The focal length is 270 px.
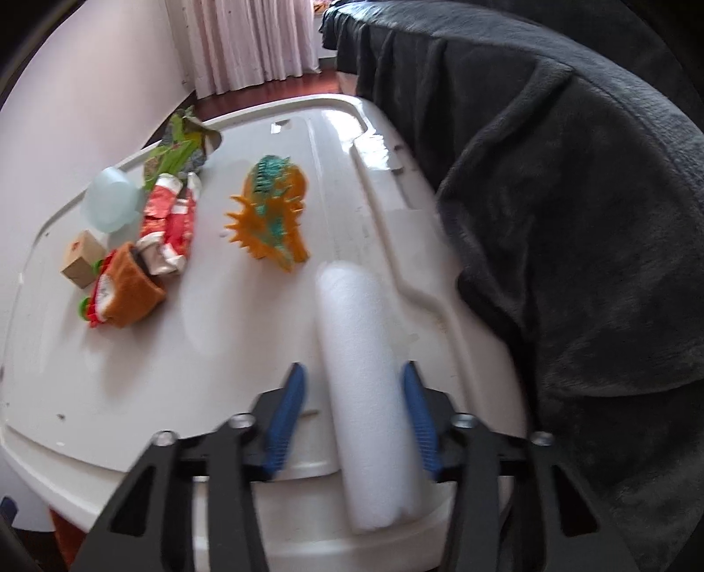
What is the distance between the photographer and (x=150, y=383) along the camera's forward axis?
12.4 cm

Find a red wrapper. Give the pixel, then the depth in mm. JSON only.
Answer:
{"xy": [172, 220], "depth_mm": 151}

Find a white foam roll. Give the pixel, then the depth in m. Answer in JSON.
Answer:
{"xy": [365, 387], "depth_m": 0.104}

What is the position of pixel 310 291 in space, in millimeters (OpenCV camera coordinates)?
(-24, -7, 148)

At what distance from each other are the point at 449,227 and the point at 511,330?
0.06 metres

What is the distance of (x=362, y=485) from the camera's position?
86 millimetres

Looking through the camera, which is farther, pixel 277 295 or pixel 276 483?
pixel 277 295

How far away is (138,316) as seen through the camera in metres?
0.13

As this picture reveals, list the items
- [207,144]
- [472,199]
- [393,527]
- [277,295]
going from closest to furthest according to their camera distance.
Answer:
[393,527] → [472,199] → [277,295] → [207,144]

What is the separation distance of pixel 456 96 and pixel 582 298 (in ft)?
0.45

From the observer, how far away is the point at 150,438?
0.357 feet

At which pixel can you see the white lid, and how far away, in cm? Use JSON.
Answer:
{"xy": [176, 352], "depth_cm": 13.3}

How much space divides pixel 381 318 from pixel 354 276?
25mm

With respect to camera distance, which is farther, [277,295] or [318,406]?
[277,295]

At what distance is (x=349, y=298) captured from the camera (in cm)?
12.5

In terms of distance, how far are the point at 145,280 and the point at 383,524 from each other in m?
0.17

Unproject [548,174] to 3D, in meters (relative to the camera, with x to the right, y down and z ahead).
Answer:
(0.078, -0.053, 0.079)

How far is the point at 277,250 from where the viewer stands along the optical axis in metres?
0.12

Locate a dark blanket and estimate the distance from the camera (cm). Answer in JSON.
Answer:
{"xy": [572, 220], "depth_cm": 7.9}

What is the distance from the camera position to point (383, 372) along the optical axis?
108mm

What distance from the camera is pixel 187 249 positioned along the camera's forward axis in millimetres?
156
